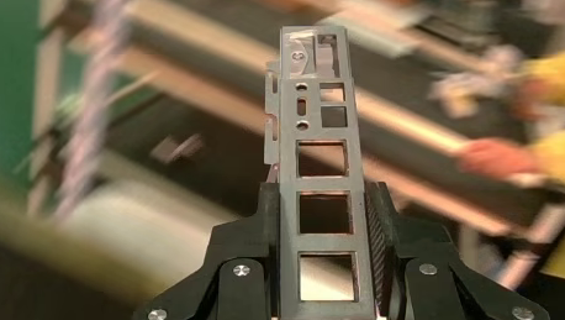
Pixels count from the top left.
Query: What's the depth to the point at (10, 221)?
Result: 47.5 centimeters or so.
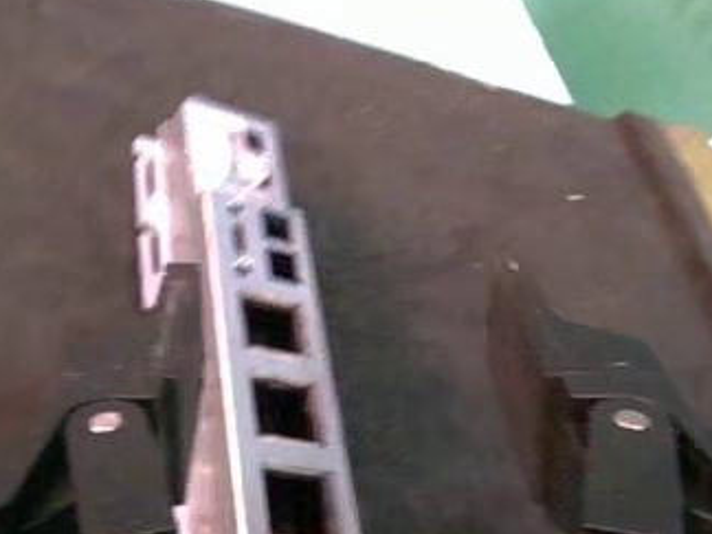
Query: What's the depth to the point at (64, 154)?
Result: 24.3 centimeters or so.
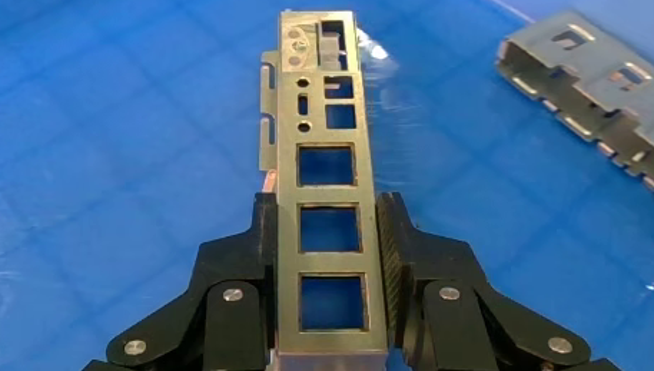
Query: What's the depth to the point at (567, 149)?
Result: 21.0 centimeters or so.
